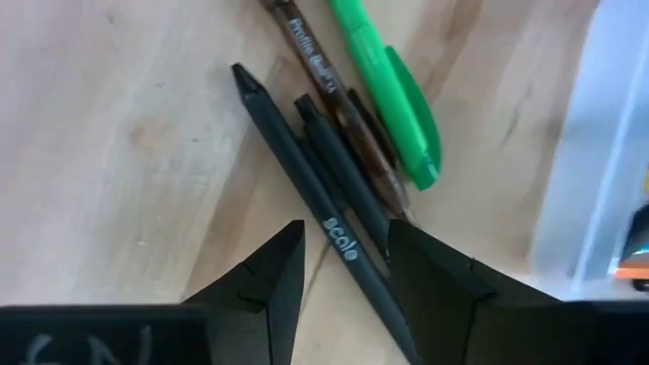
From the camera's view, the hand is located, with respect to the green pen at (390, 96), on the left.
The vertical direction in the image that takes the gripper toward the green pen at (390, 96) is up.
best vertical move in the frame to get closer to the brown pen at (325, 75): up
